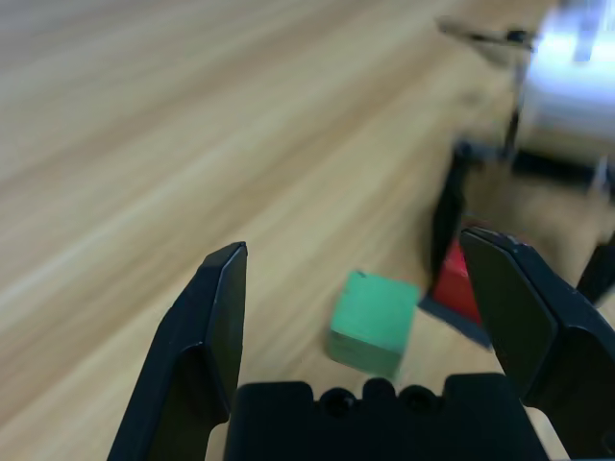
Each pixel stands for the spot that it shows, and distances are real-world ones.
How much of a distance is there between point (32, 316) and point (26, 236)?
7.5 centimetres

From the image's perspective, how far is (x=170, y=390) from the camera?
0.219 feet

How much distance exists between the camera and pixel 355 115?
398 millimetres

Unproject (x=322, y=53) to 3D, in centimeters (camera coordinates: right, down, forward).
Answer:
(1.9, -22.2, 46.8)

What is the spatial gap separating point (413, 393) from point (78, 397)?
0.752 feet

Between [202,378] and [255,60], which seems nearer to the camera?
[202,378]

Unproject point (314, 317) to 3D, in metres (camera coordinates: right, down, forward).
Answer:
(0.005, 0.056, 0.250)

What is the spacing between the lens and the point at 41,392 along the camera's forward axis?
22.0cm

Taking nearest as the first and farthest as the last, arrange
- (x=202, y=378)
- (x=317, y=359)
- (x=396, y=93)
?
(x=202, y=378), (x=317, y=359), (x=396, y=93)

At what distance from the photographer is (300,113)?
40.0 cm

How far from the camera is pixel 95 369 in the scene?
9.02 inches

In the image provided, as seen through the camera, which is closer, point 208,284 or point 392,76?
point 208,284

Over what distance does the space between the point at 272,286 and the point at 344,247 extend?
0.206 ft

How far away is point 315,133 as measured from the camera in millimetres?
381

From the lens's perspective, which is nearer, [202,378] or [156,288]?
[202,378]

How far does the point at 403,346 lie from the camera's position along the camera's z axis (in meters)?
0.193

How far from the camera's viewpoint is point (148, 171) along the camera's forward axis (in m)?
0.343

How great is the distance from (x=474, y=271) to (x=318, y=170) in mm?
252

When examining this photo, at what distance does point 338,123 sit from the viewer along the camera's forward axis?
1.282 feet

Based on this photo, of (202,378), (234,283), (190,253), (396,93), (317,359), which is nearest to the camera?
(202,378)

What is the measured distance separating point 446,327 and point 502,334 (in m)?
0.156

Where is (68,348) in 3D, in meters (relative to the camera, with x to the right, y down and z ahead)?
(-0.151, 0.073, 0.239)

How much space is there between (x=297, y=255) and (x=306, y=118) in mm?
176
